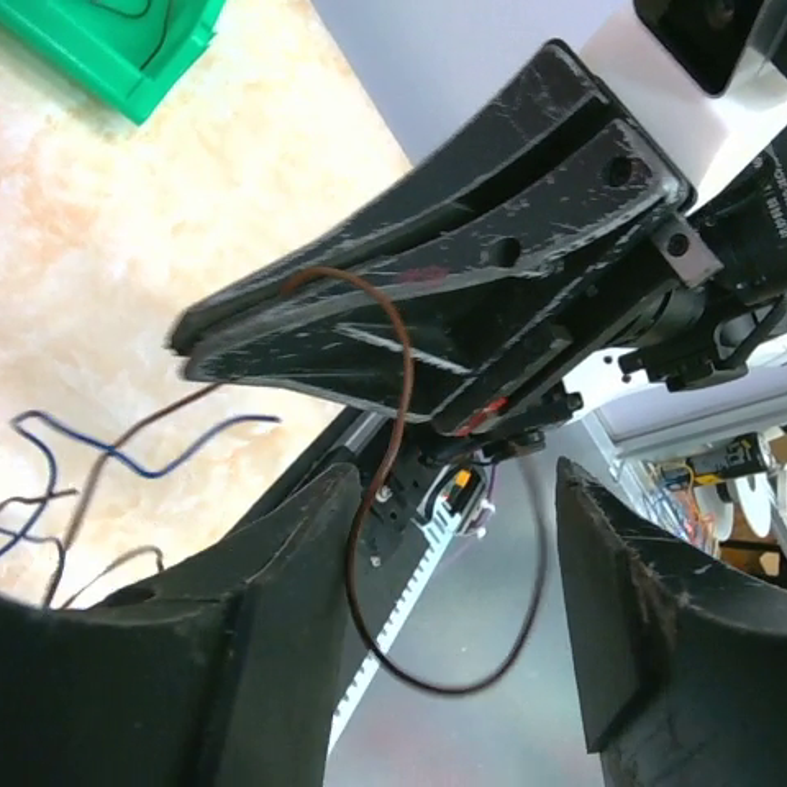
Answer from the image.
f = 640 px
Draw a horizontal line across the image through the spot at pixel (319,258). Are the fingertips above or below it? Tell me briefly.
The fingertips appear below the spot at pixel (319,258) in the image.
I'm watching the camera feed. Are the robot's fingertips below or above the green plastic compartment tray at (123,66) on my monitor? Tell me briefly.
The robot's fingertips appear below the green plastic compartment tray at (123,66) in the 2D image.
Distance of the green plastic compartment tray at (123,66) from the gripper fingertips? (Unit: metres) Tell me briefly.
Roughly 0.390 m.
